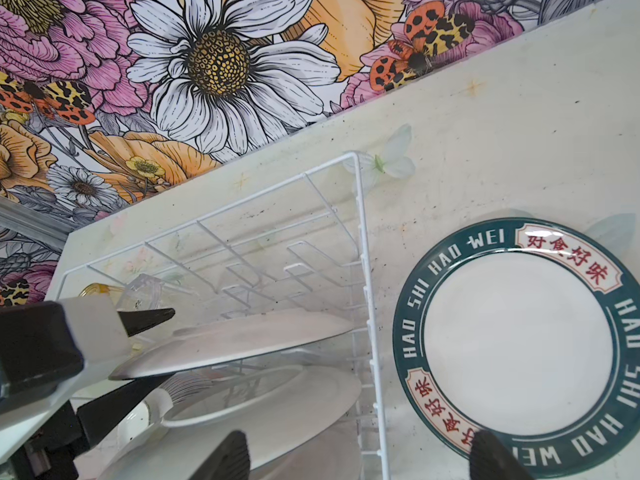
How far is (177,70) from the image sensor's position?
20.19 inches

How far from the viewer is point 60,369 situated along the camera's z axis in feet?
0.44

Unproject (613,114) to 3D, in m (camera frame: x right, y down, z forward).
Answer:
(0.293, -0.117, 0.304)

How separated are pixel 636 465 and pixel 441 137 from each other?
1.117 feet

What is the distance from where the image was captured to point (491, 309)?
0.28 meters

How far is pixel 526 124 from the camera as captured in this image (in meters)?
0.35

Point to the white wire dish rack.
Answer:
(362, 232)

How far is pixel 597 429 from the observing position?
0.667 feet

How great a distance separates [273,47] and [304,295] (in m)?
0.32

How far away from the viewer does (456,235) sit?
0.32m

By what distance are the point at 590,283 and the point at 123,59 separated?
2.012 ft

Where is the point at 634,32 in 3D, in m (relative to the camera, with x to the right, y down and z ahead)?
(0.336, -0.207, 0.327)

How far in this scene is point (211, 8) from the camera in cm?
44.0

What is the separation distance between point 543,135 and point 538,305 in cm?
17.9

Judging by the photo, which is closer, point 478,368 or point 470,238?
point 478,368

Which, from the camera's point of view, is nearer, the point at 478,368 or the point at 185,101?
the point at 478,368

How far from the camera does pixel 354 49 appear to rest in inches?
18.34

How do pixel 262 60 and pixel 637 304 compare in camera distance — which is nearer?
pixel 637 304
